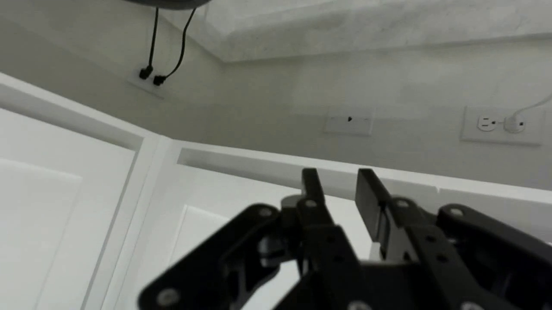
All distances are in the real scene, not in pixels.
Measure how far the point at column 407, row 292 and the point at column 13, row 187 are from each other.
46.6 cm or so.
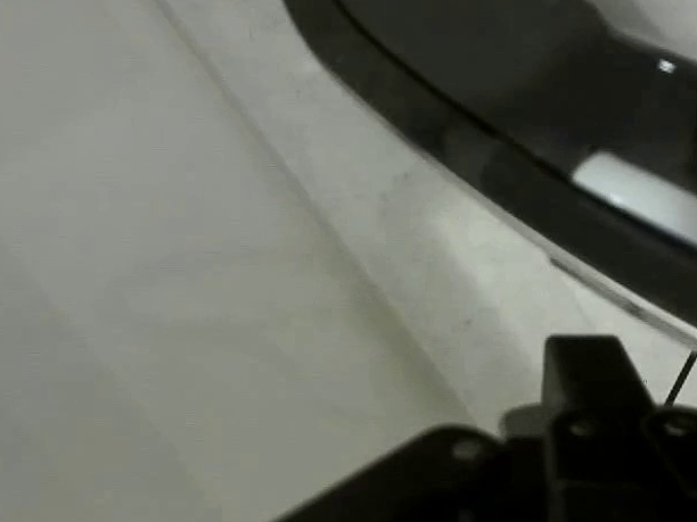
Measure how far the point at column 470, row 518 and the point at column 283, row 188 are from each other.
52.0 cm or so.
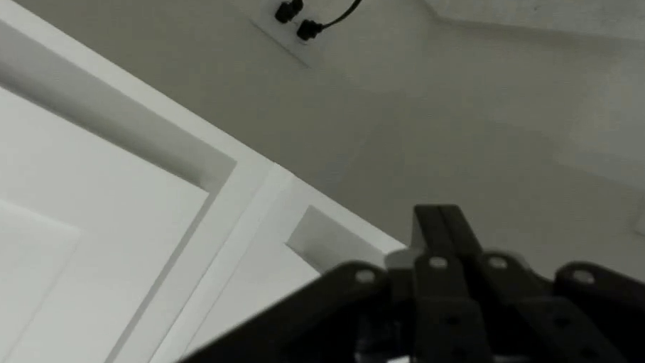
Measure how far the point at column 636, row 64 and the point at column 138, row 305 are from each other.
59.6 cm or so.
